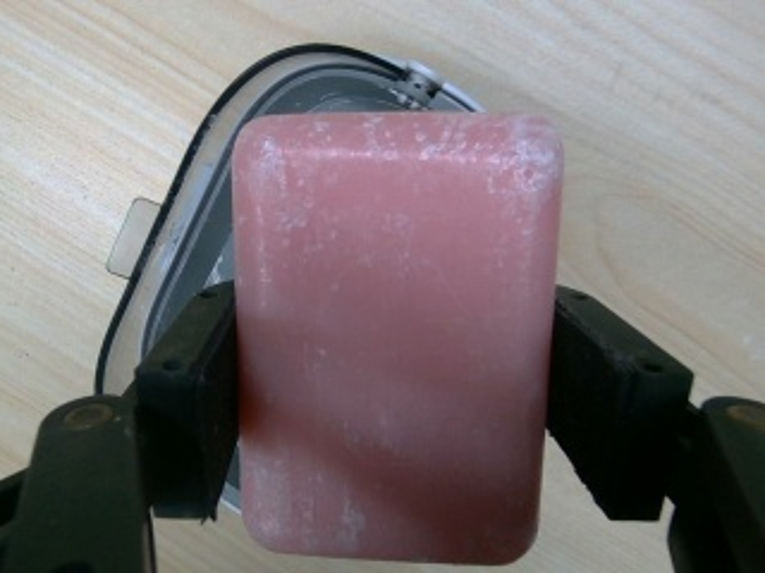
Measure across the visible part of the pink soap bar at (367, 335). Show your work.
Real size ≈ 4.8 cm
Edge pixels: (240, 332), (548, 341)
Size in pixels = sqrt((548 - 240)^2 + (341 - 332)^2) = 308 px
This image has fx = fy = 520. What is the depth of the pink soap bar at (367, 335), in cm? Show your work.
Distance from the camera = focal length * real size / size in pixels = 520 * 4.8 / 308 = 8.1 cm
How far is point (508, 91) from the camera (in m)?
0.166
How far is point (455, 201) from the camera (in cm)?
7.5
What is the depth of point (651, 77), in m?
0.160
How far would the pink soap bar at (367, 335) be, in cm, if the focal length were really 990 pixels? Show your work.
Distance from the camera = focal length * real size / size in pixels = 990 * 4.8 / 308 = 15.4 cm
